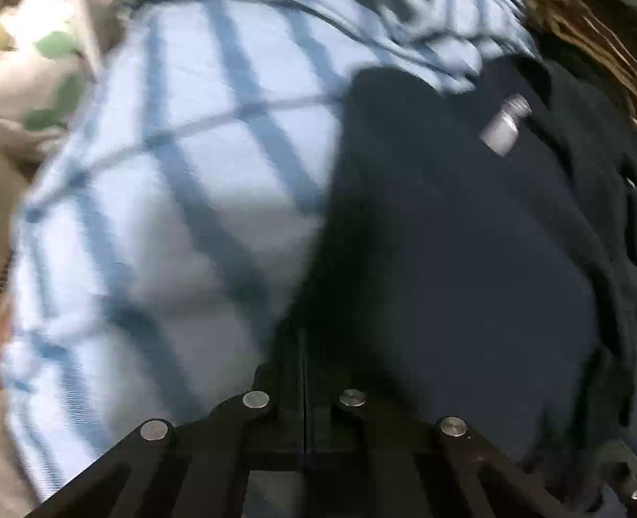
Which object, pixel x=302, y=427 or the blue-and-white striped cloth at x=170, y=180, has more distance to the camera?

The blue-and-white striped cloth at x=170, y=180

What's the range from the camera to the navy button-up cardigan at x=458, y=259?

14.1 centimeters

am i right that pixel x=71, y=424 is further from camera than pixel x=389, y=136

No

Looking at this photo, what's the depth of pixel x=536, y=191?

17.0 centimeters

